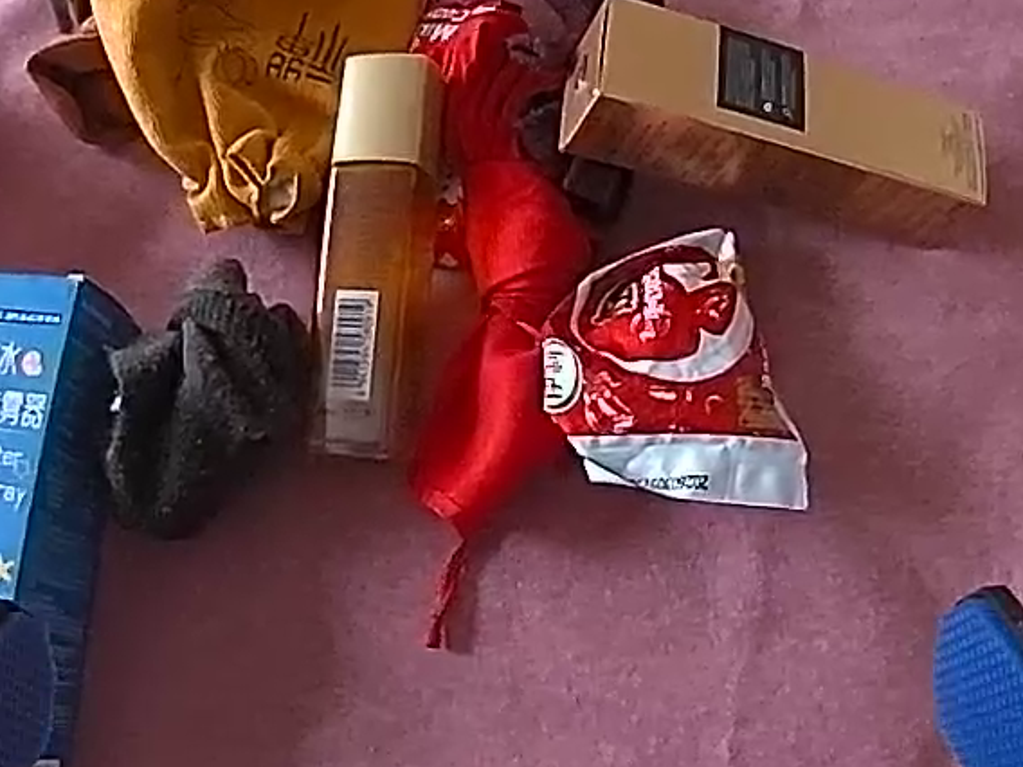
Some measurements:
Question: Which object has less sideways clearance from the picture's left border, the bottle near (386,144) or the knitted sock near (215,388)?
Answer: the knitted sock

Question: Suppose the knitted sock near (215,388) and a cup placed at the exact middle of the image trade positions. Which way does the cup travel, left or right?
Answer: left

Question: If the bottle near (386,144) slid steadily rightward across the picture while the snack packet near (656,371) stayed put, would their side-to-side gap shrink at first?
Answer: yes

